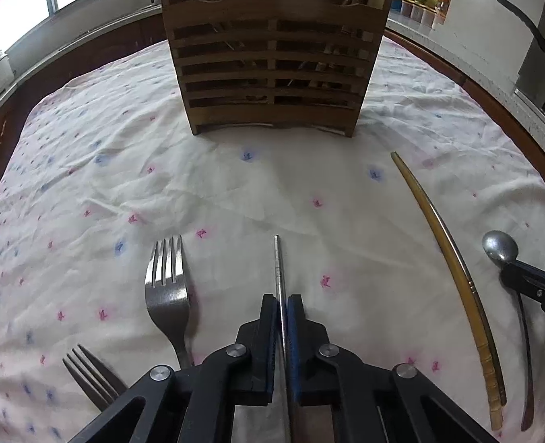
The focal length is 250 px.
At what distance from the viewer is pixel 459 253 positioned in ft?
0.459

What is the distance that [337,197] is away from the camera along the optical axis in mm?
164

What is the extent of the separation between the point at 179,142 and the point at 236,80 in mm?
69

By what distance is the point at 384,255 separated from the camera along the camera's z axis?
0.463 ft

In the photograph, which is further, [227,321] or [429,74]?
[429,74]

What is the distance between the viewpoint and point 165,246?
0.462ft

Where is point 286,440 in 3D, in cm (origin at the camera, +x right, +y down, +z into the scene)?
(0.6, 10.7, 8.6)

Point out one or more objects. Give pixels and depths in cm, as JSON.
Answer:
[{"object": "slatted wooden utensil holder", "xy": [274, 65], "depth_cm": 15.1}, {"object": "metal chopstick", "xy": [279, 263], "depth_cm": 13.7}, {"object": "smaller dark fork", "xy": [91, 376], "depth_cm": 9.0}, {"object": "tablecloth", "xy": [238, 189], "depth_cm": 16.5}, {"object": "wooden chopstick", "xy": [457, 271], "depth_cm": 13.3}, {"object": "large fork", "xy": [166, 286], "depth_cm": 12.1}]

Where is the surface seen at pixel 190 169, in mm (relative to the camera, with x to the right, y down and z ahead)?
(-61, -39, 175)

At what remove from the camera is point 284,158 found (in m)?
0.182

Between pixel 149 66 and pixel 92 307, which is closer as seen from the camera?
pixel 92 307

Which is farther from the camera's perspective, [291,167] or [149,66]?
[149,66]

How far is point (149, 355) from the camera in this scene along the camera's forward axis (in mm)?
107

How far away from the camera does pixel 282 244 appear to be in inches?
5.68

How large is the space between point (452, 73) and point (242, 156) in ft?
1.800

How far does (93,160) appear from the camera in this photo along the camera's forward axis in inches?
7.33

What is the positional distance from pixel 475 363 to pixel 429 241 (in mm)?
94

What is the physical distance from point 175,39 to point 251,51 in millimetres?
55
